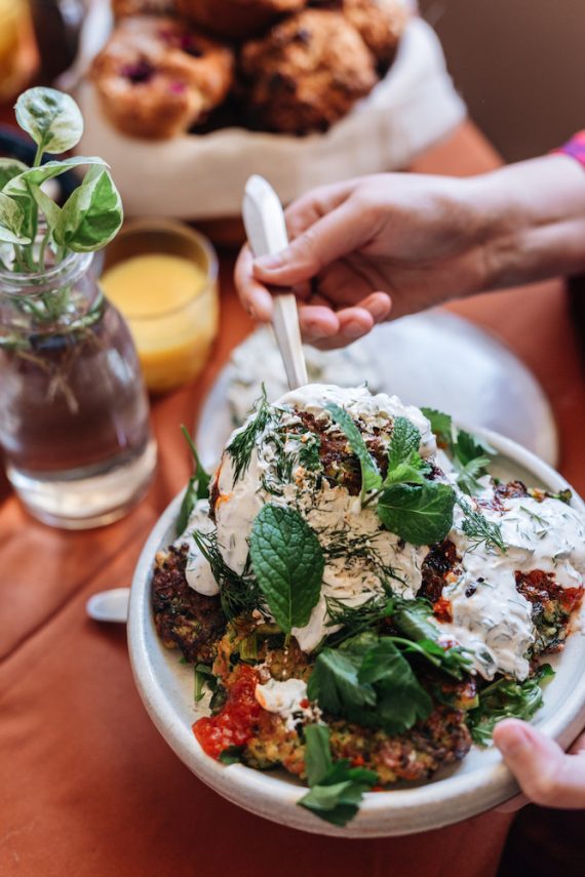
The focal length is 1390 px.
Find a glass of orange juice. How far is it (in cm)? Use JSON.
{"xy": [164, 297], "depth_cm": 82.1}
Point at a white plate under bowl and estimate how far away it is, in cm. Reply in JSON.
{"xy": [408, 375], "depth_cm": 79.9}
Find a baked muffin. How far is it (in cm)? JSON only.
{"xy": [160, 76], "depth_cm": 82.5}
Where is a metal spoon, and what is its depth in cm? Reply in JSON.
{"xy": [269, 244], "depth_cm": 71.6}
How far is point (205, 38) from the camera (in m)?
0.85
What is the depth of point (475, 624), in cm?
58.1
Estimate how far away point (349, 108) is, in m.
0.84
